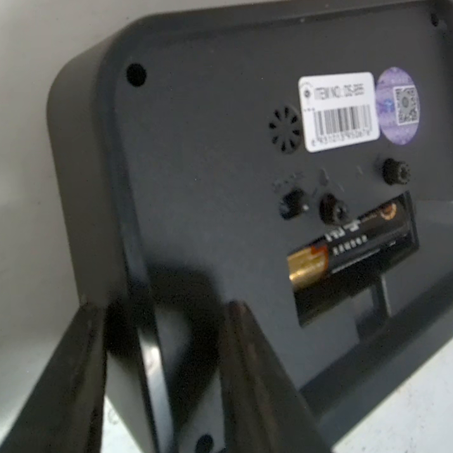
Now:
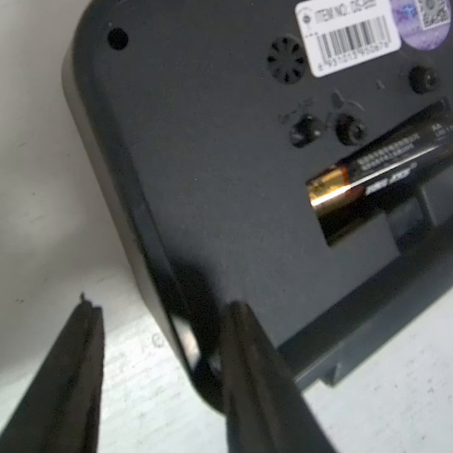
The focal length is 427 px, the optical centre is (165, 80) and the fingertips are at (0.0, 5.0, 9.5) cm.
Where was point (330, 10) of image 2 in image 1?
[327, 90]
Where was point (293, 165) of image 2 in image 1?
[278, 236]
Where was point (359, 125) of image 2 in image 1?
[342, 207]
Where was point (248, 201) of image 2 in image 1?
[238, 271]
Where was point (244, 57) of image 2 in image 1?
[249, 119]
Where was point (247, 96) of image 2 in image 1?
[247, 158]
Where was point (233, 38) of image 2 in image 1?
[242, 98]
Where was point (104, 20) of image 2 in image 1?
[128, 53]
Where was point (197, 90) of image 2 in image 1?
[203, 149]
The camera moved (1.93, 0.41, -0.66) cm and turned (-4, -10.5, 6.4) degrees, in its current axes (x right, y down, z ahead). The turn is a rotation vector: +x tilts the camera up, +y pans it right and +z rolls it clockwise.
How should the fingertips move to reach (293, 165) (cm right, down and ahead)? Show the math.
Match in image 1: (278, 236)
Lens distortion: small
Without the rotation = (278, 236) rotated by (4, 10.5, -6.4) degrees = (380, 194)
Parallax in x = 380 - 293 = 87 px
Pixels from centre = 380 - 165 = 215 px
Depth = (focal length · move right - pixels from centre · move ahead) / parallax = (427 · 1.93 - 215 · (-0.66)) / 87 = (824.11 - (-141.9)) / 87 = 966.01 / 87 = 11.1 cm
Right of the camera = (x - centre x) · depth / focal length = (293 - 165) · 11.1 / 427 = 3.3 cm
Down from the camera = (y - centre y) · depth / focal length = (165 - 80) · 11.1 / 427 = 2.2 cm
From the fingertips = (right, down, depth) - fingertips = (3.3, 2.2, 11.1) - (0.0, 5.0, 9.5) = (3.3, -2.8, 1.6) cm
Between the fingers? no
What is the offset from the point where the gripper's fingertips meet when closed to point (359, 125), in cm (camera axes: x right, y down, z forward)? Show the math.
Match in image 1: (342, 207)
Lens distortion: small
Without the rotation = (342, 207) rotated by (4, 10.5, -6.4) degrees = (451, 160)
Parallax in x = 451 - 359 = 92 px
Pixels from centre = 451 - 165 = 286 px
Depth = (focal length · move right - pixels from centre · move ahead) / parallax = (427 · 1.93 - 286 · (-0.66)) / 92 = (824.11 - (-188.76)) / 92 = 1012.87 / 92 = 11.0 cm
Right of the camera = (x - centre x) · depth / focal length = (359 - 165) · 11.0 / 427 = 5.0 cm
Down from the camera = (y - centre y) · depth / focal length = (125 - 80) · 11.0 / 427 = 1.2 cm
From the fingertips = (right, down, depth) - fingertips = (5.0, 1.2, 11.0) - (0.0, 5.0, 9.5) = (5.0, -3.8, 1.5) cm
Between the fingers? no
